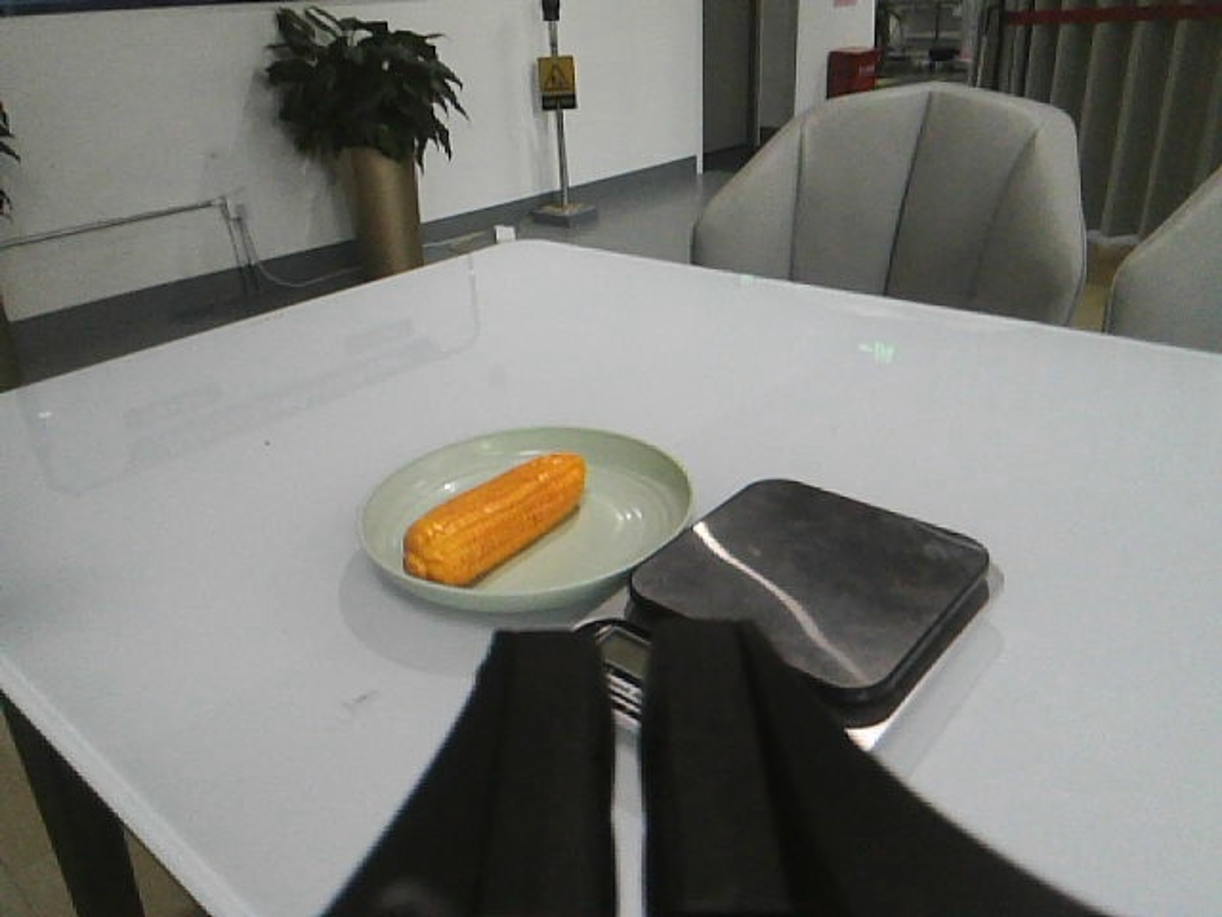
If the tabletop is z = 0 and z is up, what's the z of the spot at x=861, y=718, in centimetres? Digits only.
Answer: 3
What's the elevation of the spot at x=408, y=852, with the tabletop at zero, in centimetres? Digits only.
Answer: 24
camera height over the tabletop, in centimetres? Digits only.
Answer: 30
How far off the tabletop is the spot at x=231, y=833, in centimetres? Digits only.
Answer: 0
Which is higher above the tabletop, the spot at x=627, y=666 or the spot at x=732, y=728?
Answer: spot at x=732, y=728
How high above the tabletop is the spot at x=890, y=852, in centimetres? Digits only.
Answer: 24
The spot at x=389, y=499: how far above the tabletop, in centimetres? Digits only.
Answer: 2
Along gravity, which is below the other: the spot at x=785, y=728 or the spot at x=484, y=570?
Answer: spot at x=484, y=570
